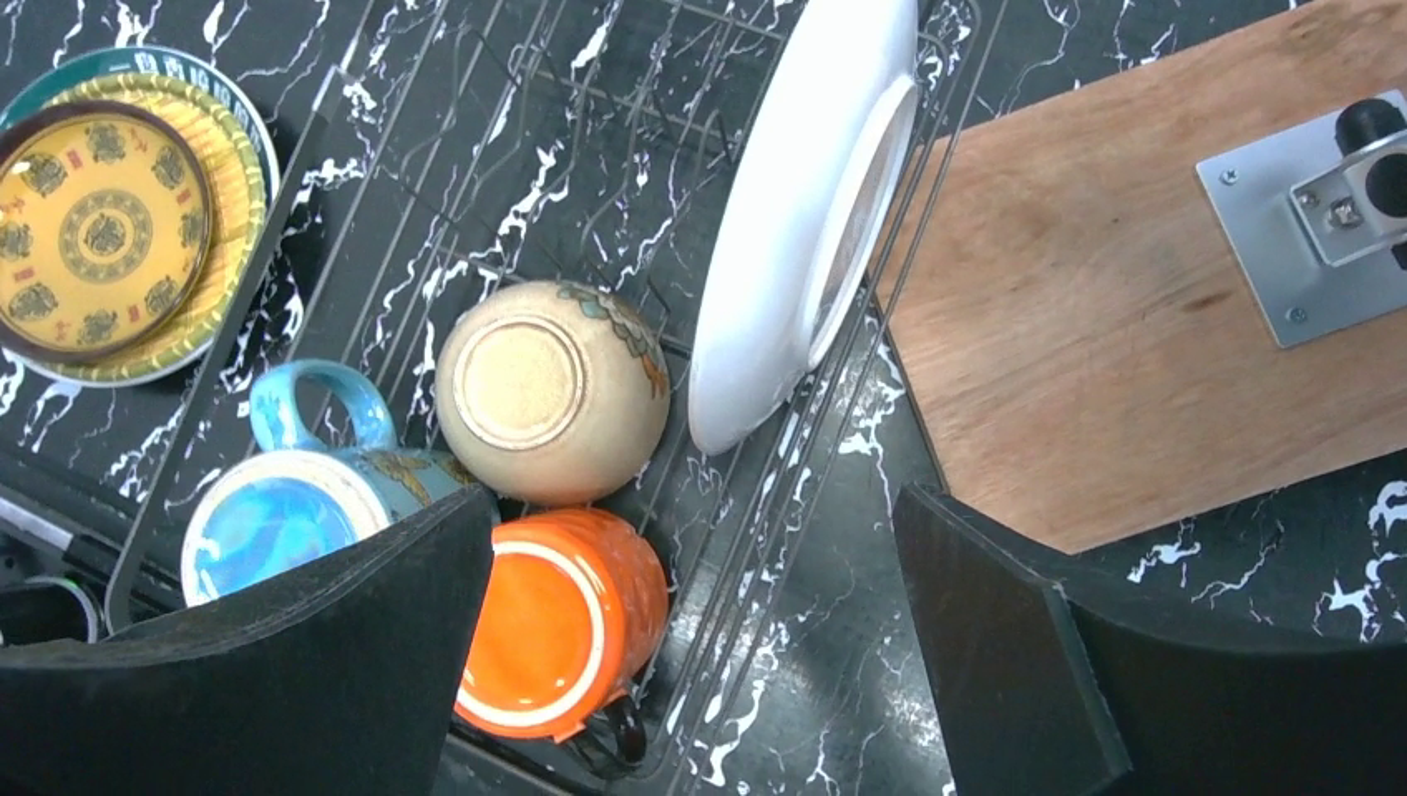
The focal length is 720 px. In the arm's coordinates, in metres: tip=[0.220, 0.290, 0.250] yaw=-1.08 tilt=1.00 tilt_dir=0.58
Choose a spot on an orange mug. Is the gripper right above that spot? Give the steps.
Orange mug: pixel (556, 622)
Where the gripper would land: (755, 494)
Gap right in the image ≈ -0.071 m
Gap up in the image ≈ -0.048 m
Image right, in the arm's axes = (cos(yaw), sin(yaw)) = (cos(-1.08), sin(-1.08)) = (0.471, -0.882)
Image up, in the arm's axes = (-sin(yaw), cos(yaw)) = (0.882, 0.471)
Move = gap right × image right + gap up × image up = -0.071 × (0.471, -0.882) + (-0.048) × (0.882, 0.471) = (-0.076, 0.040) m
New position = tip + move = (0.220, 0.290) + (-0.076, 0.040) = (0.144, 0.330) m
Distance to move = √((-0.076)² + 0.040²) = 0.086 m
Lined up (within 0.02 m)? 0.086 ≥ 0.02, so no
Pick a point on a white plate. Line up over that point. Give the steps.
White plate: pixel (797, 216)
Where the gripper would land: (755, 494)
Gap right in the image ≈ 0.023 m
Gap up in the image ≈ 0.079 m
Image right, in the arm's axes = (cos(yaw), sin(yaw)) = (cos(-1.08), sin(-1.08)) = (0.471, -0.882)
Image up, in the arm's axes = (-sin(yaw), cos(yaw)) = (0.882, 0.471)
Move = gap right × image right + gap up × image up = 0.023 × (0.471, -0.882) + 0.079 × (0.882, 0.471) = (0.081, 0.017) m
New position = tip + move = (0.220, 0.290) + (0.081, 0.017) = (0.301, 0.307) m
Distance to move = √(0.081² + 0.017²) = 0.083 m
Already lined up (within 0.02 m)? 0.083 ≥ 0.02, so no
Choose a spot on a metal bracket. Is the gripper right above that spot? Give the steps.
Metal bracket: pixel (1311, 199)
Where the gripper would land: (755, 494)
Gap right in the image ≈ 0.269 m
Gap up in the image ≈ 0.137 m
Image right, in the arm's axes = (cos(yaw), sin(yaw)) = (cos(-1.08), sin(-1.08)) = (0.471, -0.882)
Image up, in the arm's axes = (-sin(yaw), cos(yaw)) = (0.882, 0.471)
Move = gap right × image right + gap up × image up = 0.269 × (0.471, -0.882) + 0.137 × (0.882, 0.471) = (0.248, -0.173) m
New position = tip + move = (0.220, 0.290) + (0.248, -0.173) = (0.468, 0.117) m
Distance to move = √(0.248² + (-0.173)²) = 0.302 m
Lined up (within 0.02 m)? 0.302 ≥ 0.02, so no
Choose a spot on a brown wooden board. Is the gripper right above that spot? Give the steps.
Brown wooden board: pixel (1129, 315)
Where the gripper would land: (755, 494)
Gap right in the image ≈ 0.188 m
Gap up in the image ≈ 0.086 m
Image right, in the arm's axes = (cos(yaw), sin(yaw)) = (cos(-1.08), sin(-1.08)) = (0.471, -0.882)
Image up, in the arm's axes = (-sin(yaw), cos(yaw)) = (0.882, 0.471)
Move = gap right × image right + gap up × image up = 0.188 × (0.471, -0.882) + 0.086 × (0.882, 0.471) = (0.164, -0.125) m
New position = tip + move = (0.220, 0.290) + (0.164, -0.125) = (0.384, 0.165) m
Distance to move = √(0.164² + (-0.125)²) = 0.206 m
Lined up (within 0.02 m)? 0.206 ≥ 0.02, so no
